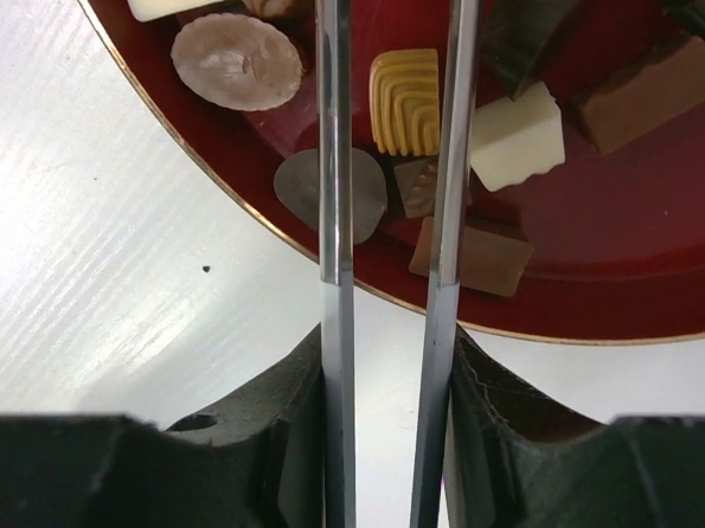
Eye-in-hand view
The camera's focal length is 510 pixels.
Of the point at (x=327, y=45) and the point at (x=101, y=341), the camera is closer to the point at (x=327, y=45).
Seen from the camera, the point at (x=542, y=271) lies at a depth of 0.176 m.
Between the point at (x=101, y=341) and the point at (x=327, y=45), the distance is 0.185 m.
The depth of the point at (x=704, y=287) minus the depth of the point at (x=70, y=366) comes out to -0.071 m.
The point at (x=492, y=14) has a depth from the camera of 0.129 m.
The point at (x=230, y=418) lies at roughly 0.078 m from the camera.
